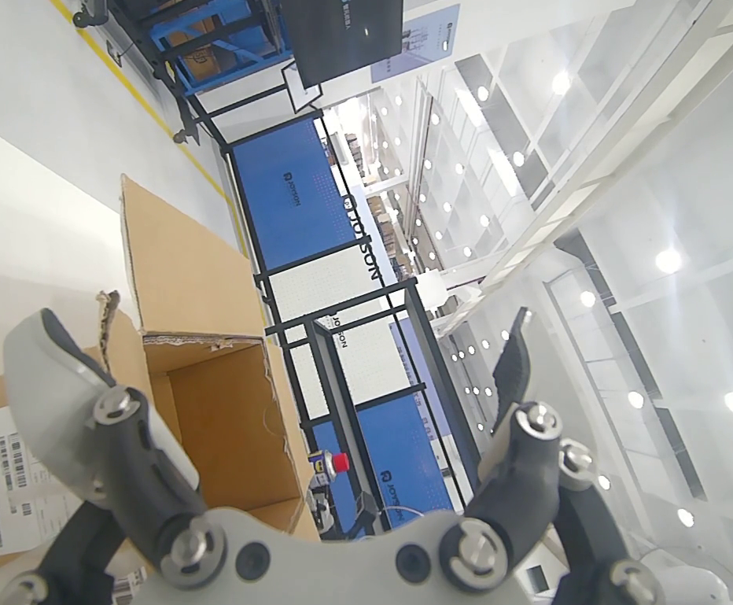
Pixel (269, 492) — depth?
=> 51.5 cm.
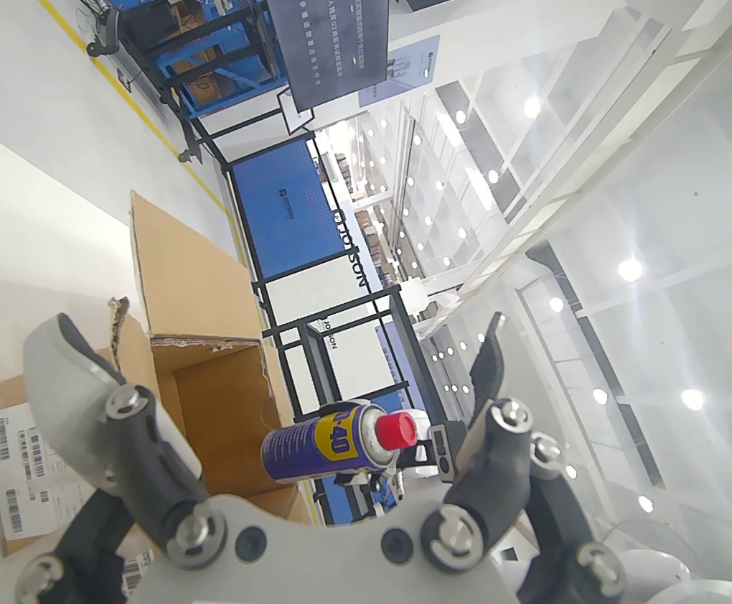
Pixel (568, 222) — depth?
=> 521.1 cm.
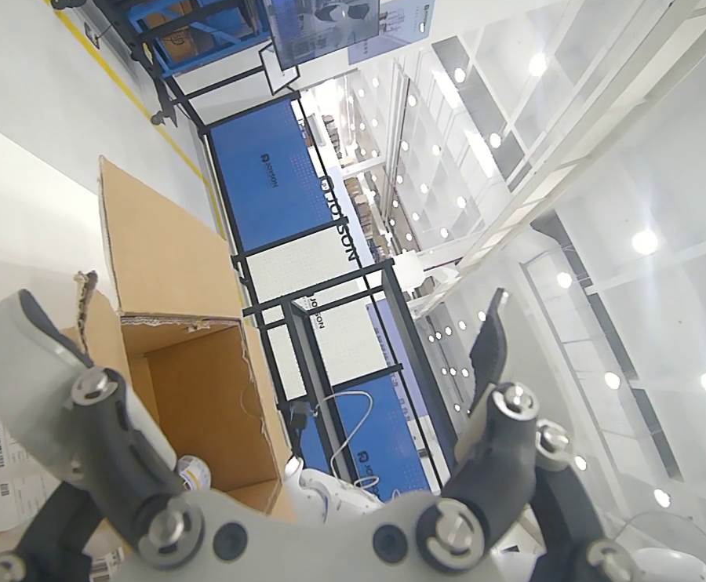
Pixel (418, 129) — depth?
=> 508.6 cm.
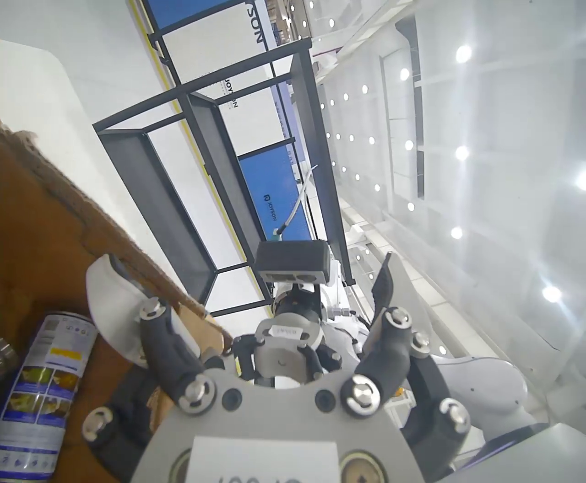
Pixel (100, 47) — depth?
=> 139.1 cm.
